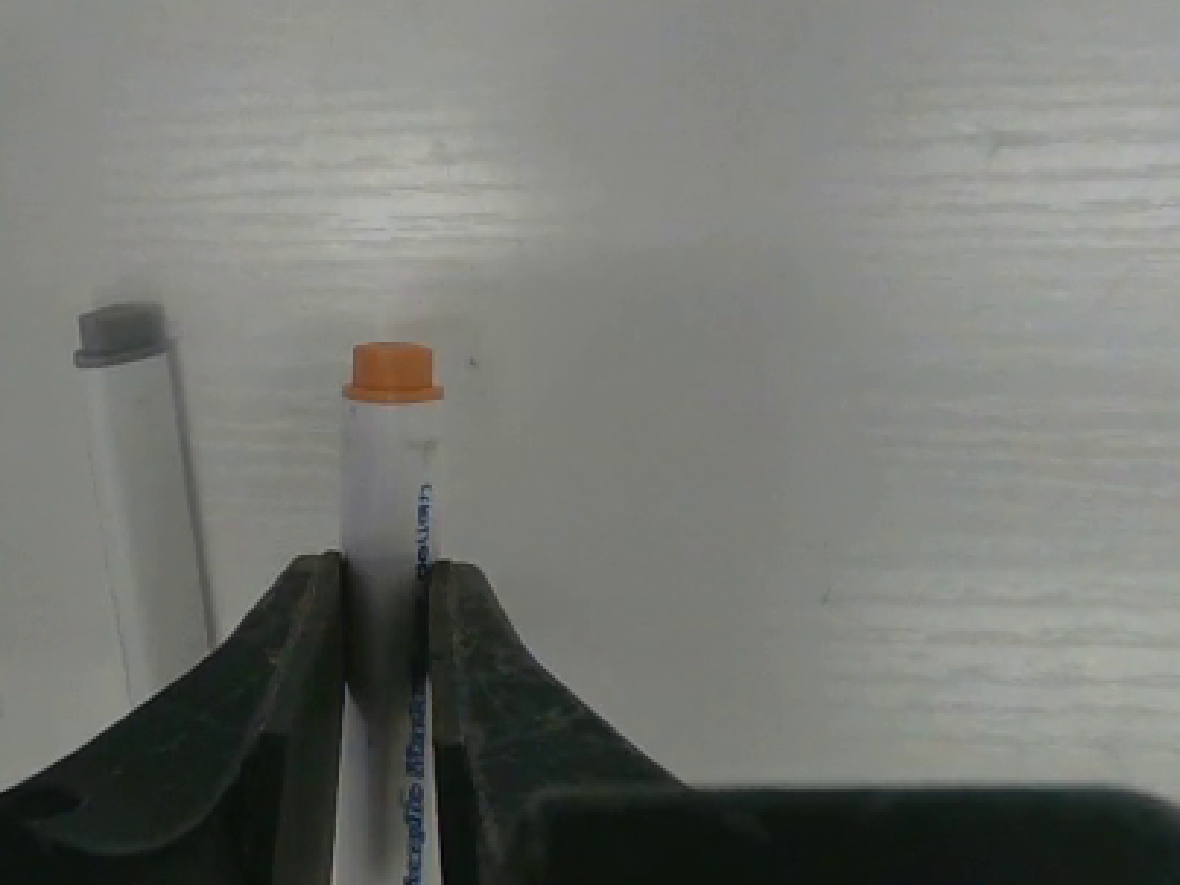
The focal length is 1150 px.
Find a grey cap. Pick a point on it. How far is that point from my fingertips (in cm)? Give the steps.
Where the fingertips would meet: pixel (389, 576), depth ≈ 14.9 cm
Grey cap: pixel (118, 331), depth ≈ 16.0 cm
Forward = object depth − fingertip depth = 16.0 − 14.9 = 1.1 cm
Right of the fingertips ≈ -3.8 cm
Down from the fingertips ≈ -3.3 cm
Distance = √(forward² + right² + down²) = √(1.1² + (-3.8)² + (-3.3)²) = 5.2 cm
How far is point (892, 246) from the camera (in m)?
0.148
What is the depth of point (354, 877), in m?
0.158
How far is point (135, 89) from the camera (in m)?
0.155
